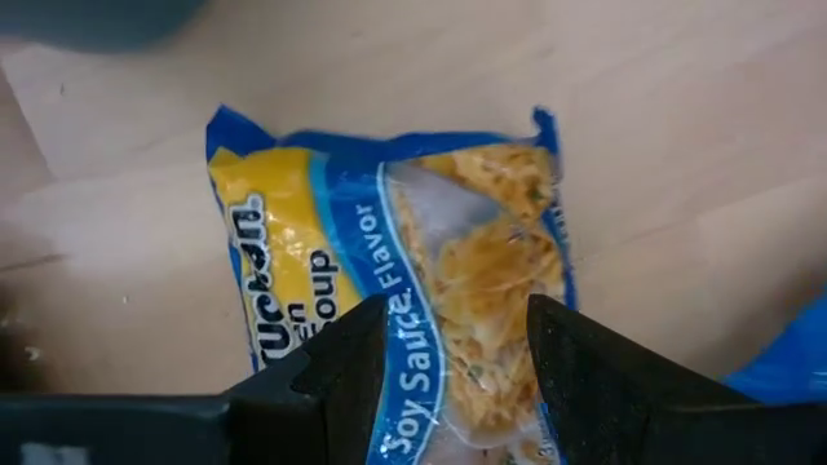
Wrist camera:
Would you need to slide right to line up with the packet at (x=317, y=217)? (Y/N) N
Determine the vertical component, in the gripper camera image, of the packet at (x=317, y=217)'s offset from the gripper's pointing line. 1.6cm up
